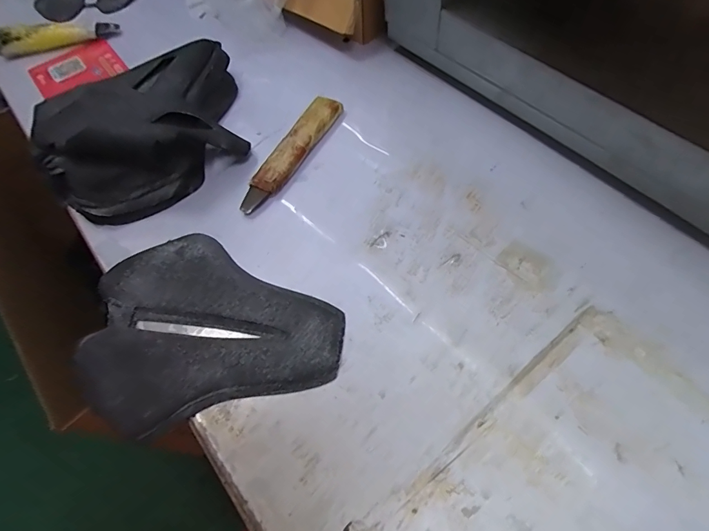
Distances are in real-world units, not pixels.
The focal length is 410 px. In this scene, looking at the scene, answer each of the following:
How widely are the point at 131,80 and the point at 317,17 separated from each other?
271mm

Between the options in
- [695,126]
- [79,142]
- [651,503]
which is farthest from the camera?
[79,142]

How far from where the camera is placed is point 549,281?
0.388 m

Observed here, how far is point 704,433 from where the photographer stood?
316 millimetres

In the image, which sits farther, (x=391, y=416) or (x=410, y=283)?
(x=410, y=283)

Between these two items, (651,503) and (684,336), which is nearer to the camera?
(651,503)

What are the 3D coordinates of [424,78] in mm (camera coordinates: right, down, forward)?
(95, -256, 558)

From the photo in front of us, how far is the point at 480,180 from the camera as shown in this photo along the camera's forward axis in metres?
0.454

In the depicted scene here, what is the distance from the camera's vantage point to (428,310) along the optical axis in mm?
382

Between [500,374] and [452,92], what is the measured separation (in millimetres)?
378

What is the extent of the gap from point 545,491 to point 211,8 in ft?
2.523

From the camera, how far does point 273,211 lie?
0.456 meters

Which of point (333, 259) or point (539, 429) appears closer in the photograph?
point (539, 429)

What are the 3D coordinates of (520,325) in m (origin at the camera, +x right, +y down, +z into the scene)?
(0.150, 0.055, 0.369)

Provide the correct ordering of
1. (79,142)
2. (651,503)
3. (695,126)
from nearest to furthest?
1. (651,503)
2. (695,126)
3. (79,142)

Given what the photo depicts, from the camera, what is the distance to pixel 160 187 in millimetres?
449

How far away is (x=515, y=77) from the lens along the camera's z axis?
1.456ft

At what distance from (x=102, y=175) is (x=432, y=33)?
1.367 ft

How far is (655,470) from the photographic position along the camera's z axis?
11.99 inches

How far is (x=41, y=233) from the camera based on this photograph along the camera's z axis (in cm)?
90.4

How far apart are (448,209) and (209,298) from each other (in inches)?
10.34

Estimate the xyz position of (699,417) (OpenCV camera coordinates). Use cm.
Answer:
(27.1, 12.0, 32.1)

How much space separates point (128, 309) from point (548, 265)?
0.410 meters
